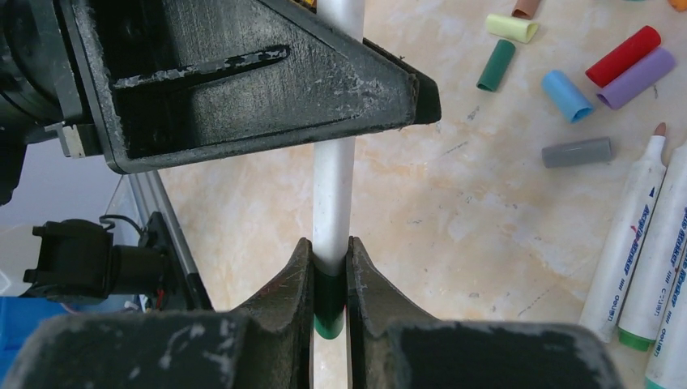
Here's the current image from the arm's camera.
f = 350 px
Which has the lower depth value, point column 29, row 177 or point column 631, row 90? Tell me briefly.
It's point column 631, row 90.

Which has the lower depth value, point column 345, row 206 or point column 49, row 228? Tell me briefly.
It's point column 345, row 206.

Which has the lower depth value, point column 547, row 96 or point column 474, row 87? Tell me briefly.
It's point column 547, row 96.

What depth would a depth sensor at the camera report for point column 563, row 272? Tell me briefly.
That's 18.2 centimetres.

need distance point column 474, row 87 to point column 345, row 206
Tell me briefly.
It's about 17.0 centimetres.

